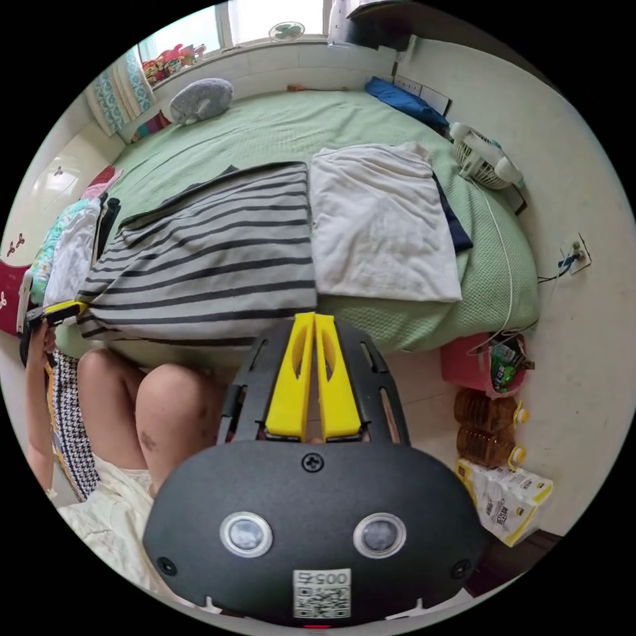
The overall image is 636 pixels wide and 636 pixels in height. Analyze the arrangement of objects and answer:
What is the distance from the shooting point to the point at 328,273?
0.794 feet

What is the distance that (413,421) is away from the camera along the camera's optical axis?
0.64 meters

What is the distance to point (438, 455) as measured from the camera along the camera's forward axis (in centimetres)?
60.3

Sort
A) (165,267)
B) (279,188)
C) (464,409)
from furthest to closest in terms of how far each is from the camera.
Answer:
(464,409), (279,188), (165,267)

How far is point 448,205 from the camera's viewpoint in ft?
0.89

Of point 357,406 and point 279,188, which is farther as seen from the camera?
point 279,188

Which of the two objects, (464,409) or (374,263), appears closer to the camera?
(374,263)

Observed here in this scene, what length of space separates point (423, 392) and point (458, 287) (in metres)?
0.59

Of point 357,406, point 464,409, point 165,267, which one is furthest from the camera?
point 464,409

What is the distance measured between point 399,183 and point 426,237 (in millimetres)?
115

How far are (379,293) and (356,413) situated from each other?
0.21m

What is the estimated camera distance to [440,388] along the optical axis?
67.2 centimetres

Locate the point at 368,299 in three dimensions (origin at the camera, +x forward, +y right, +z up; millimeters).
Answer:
(258, 68, 34)

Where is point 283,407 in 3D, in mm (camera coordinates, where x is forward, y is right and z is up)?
(65, -14, -32)

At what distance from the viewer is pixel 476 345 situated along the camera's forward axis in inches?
18.28

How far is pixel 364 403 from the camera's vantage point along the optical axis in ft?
0.22

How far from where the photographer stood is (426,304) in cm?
25.7

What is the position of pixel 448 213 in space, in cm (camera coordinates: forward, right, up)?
(26.6, 24.3, 20.7)

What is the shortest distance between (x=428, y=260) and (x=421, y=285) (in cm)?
4.7

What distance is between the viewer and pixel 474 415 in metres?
0.54

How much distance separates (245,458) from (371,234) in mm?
277

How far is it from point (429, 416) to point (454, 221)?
2.398 feet
